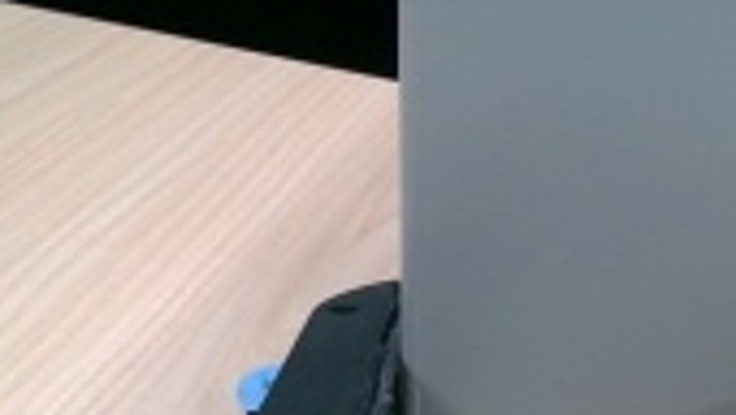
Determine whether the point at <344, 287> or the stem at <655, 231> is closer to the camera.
The stem at <655, 231>, it seems.
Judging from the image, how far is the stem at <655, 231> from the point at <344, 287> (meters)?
Just about 0.314 meters.
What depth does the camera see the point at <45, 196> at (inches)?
Close to 17.6 inches.
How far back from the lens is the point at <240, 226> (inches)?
Approximately 16.7 inches.
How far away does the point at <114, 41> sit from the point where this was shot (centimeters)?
58.5 centimeters or so.
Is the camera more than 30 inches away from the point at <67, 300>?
no
